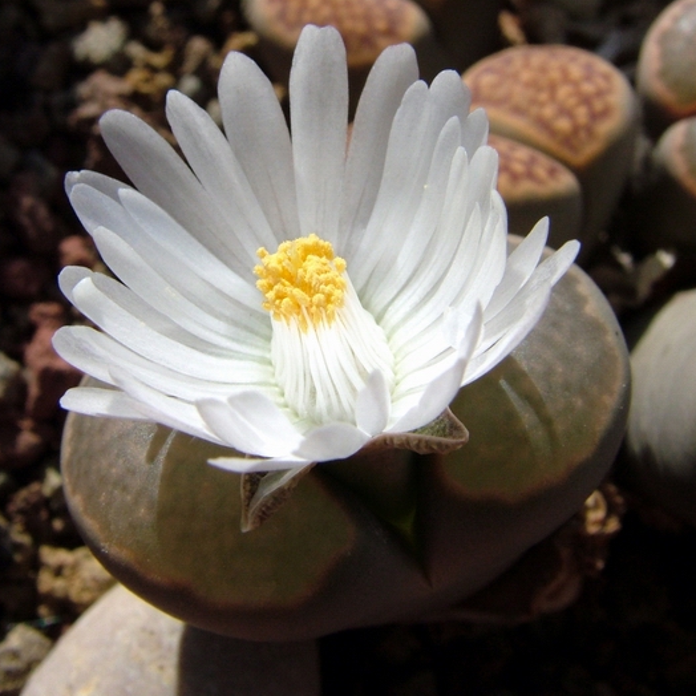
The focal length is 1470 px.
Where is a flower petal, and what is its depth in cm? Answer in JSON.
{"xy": [318, 128], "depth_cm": 8.2}
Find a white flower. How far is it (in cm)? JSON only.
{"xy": [300, 262], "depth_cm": 8.1}
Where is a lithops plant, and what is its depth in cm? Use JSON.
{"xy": [324, 356], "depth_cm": 7.8}
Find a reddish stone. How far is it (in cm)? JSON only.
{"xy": [47, 363], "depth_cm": 10.7}
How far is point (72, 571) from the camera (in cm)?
10.3
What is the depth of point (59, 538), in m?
0.106
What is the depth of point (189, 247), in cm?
8.2
